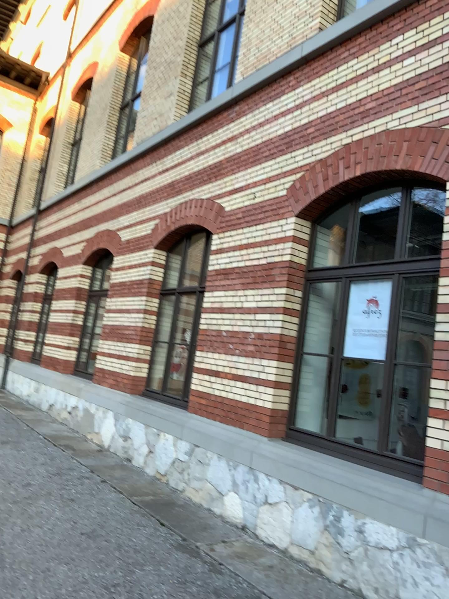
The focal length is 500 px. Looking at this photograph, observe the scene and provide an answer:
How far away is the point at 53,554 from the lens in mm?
3695

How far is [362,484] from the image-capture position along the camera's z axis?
3.87 m

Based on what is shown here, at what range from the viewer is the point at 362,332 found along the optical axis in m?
4.66

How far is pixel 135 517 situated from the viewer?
15.4 feet

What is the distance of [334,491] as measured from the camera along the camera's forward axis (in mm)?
4047

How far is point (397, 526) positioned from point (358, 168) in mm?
3056

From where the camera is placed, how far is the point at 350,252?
16.2 ft

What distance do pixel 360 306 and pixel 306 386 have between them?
96 centimetres

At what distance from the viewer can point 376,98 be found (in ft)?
15.2

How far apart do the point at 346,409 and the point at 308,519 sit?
1053 millimetres

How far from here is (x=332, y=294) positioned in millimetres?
4891

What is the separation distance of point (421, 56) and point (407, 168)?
98cm

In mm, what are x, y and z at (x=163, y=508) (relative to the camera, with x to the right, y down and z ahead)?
(-603, 2158, 4984)

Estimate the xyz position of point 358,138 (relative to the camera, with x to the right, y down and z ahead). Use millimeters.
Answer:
(1280, -1478, 4730)

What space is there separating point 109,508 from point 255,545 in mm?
1489

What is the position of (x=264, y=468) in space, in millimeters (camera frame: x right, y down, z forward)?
(389, 1674, 4746)

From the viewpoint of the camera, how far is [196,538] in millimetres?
4320
